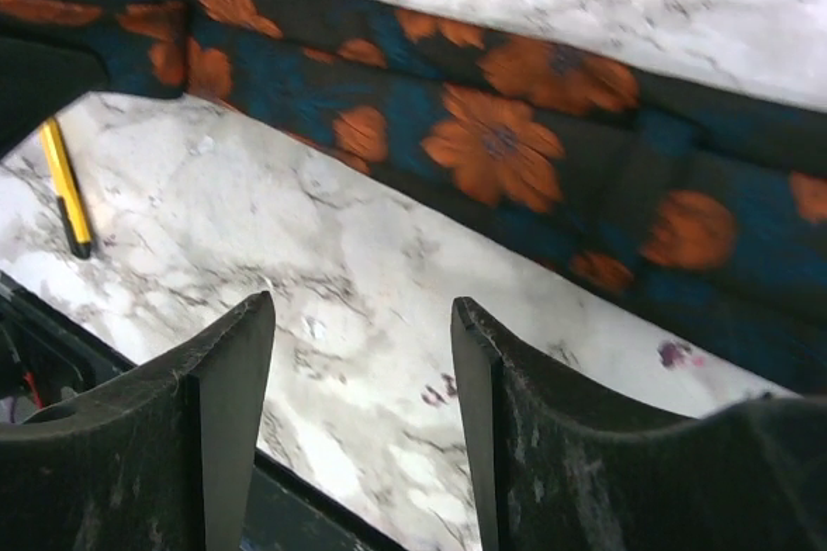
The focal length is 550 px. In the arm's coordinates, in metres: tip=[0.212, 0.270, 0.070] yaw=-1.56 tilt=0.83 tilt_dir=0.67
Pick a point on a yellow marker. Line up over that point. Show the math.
Yellow marker: at (54, 142)
Spot straight below the gripper: (455, 259)
Error right in the image ≈ -0.248 m
Error up in the image ≈ 0.036 m
Image right, in the arm's axes = (cos(yaw), sin(yaw)) = (cos(-1.56), sin(-1.56)) = (0.011, -1.000)
Image up, in the arm's axes = (-sin(yaw), cos(yaw)) = (1.000, 0.011)
Move = error right × image right + error up × image up = -0.248 × (0.011, -1.000) + 0.036 × (1.000, 0.011) = (0.033, 0.248) m
New position = tip + move = (0.212, 0.270) + (0.033, 0.248) = (0.245, 0.518) m
Distance to move = √(0.033² + 0.248²) = 0.250 m
Lined up before moving (within 0.02 m)? 0.250 ≥ 0.02, so no
